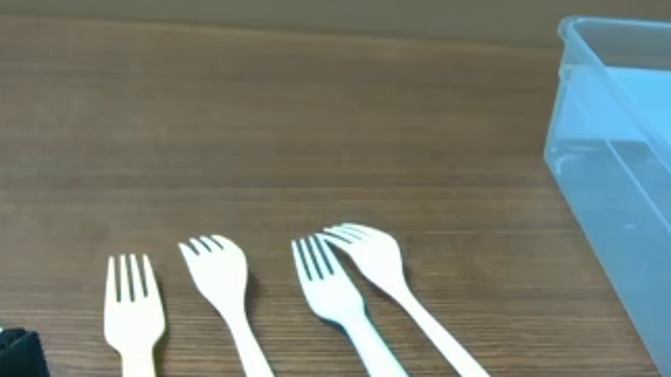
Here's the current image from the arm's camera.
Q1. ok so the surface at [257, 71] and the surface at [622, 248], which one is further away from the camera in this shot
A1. The surface at [257, 71].

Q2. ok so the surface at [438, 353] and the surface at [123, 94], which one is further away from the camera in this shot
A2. The surface at [123, 94].

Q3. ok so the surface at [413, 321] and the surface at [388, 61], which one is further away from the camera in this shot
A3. The surface at [388, 61].

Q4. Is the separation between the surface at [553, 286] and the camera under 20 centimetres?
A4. Nope.

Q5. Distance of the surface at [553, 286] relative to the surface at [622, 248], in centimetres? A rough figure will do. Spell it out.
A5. Four centimetres.

